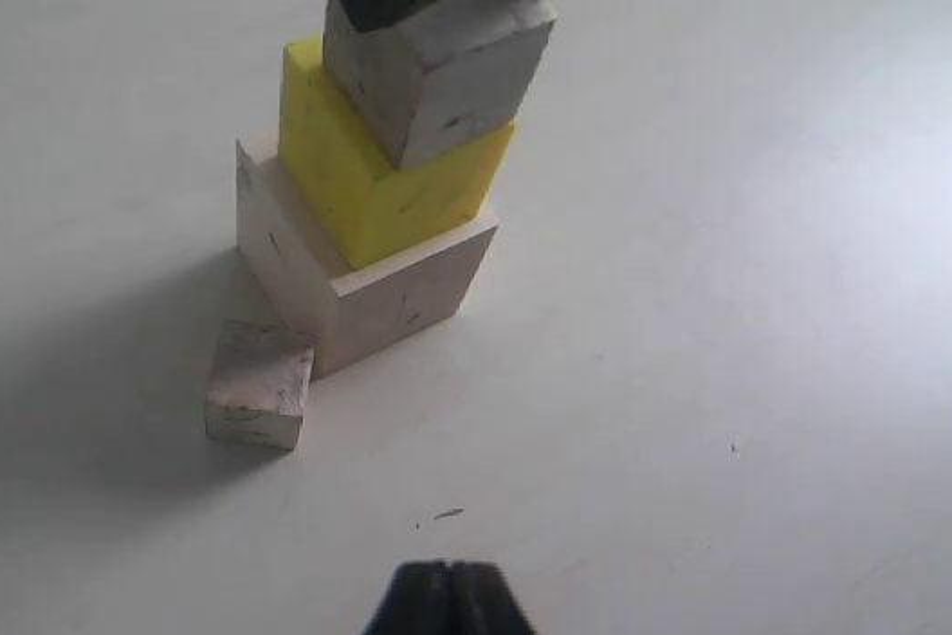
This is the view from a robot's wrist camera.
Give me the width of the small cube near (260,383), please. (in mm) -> From the image, the width of the small cube near (260,383) is estimated at 39 millimetres.
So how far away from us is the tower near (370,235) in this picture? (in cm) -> The range from the camera to the tower near (370,235) is 32.6 centimetres.
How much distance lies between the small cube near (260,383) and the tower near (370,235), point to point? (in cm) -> Between the small cube near (260,383) and the tower near (370,235), the distance is 7.9 centimetres.
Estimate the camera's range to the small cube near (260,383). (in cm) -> The small cube near (260,383) is at a depth of 35.9 centimetres.
